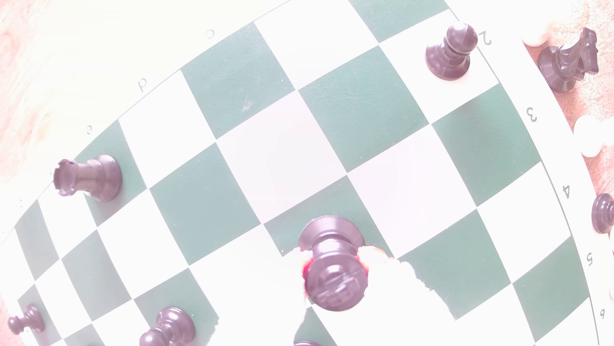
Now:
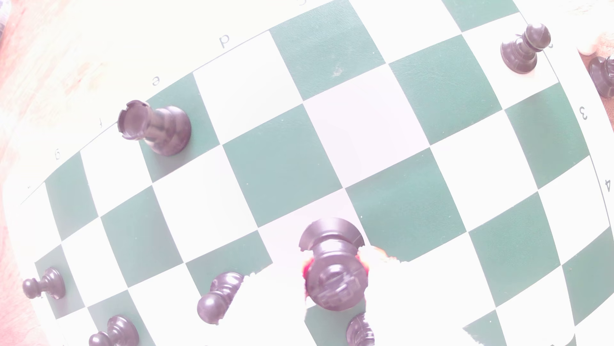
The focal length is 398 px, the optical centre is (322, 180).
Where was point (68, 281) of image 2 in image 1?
[45, 316]
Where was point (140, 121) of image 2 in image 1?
[70, 178]
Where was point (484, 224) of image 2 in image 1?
[414, 250]
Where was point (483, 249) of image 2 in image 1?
[414, 275]
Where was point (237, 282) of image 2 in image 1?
[177, 316]
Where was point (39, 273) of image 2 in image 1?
[22, 309]
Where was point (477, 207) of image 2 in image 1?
[404, 232]
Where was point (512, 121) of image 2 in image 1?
[441, 136]
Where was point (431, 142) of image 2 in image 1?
[348, 169]
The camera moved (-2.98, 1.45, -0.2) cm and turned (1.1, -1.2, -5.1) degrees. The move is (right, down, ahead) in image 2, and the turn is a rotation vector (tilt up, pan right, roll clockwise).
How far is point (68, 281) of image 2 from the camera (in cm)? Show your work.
In image 1: (45, 316)
Lens distortion: too large to triangulate
Depth by eye ≈ 16.5 cm
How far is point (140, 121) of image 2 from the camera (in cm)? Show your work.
In image 1: (70, 178)
Lens distortion: too large to triangulate
Depth by eye ≈ 12.8 cm
